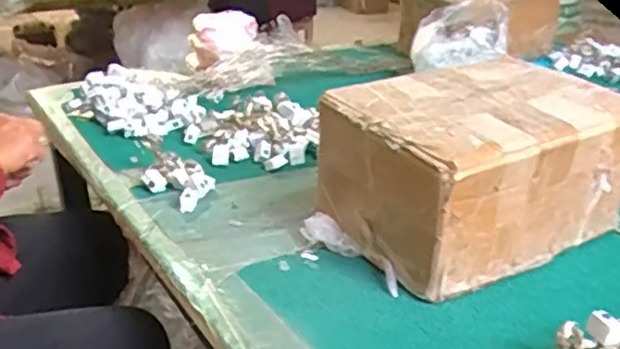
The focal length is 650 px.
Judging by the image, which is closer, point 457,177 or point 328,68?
point 457,177

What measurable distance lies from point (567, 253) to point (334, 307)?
25.7 cm

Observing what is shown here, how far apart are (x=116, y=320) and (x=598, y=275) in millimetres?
519

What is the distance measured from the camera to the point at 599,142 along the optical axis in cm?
61.3

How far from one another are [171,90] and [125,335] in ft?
1.389

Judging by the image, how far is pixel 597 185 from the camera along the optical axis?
643 mm

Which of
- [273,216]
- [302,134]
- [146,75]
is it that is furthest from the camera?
[146,75]

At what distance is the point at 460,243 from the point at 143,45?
2.200m

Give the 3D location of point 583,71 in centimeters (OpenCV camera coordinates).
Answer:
(53.3, -20.0, 127.4)

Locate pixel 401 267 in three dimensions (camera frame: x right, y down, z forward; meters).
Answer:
(0.086, 0.088, 0.612)

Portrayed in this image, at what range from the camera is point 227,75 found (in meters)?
1.102

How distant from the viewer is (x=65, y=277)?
938 mm

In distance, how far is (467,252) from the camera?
1.887 feet

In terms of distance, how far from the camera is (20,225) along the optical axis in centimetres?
93.8

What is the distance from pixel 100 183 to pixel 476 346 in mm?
512

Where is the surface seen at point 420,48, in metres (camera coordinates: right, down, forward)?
(0.195, -0.222, 1.149)

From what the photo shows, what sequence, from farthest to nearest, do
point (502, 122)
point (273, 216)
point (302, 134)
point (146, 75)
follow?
point (146, 75) > point (302, 134) > point (273, 216) > point (502, 122)

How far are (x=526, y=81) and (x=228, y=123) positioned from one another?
0.437m

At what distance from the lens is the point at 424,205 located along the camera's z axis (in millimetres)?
555

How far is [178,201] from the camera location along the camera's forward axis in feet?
2.497

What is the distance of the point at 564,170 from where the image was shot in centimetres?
60.4

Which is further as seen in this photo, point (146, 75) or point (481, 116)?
point (146, 75)
